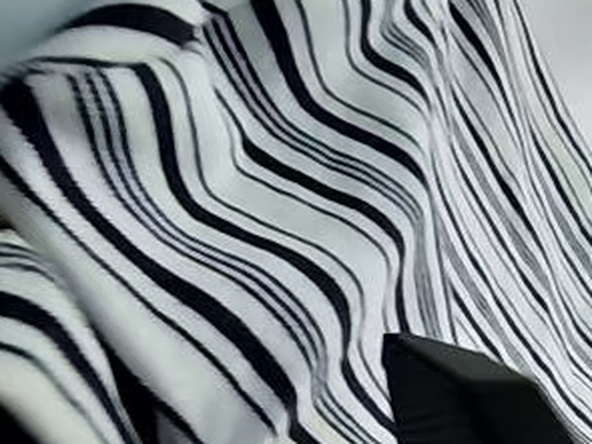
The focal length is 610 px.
Point 464,165 lies at roughly 19.9 cm from the camera.
The camera is separated from point 486,402 by 6.8 cm.
In this photo, of point 107,270 and point 398,75, the more distant one is point 398,75.
Point 293,298 has a depth from the camera of 10.8 cm.
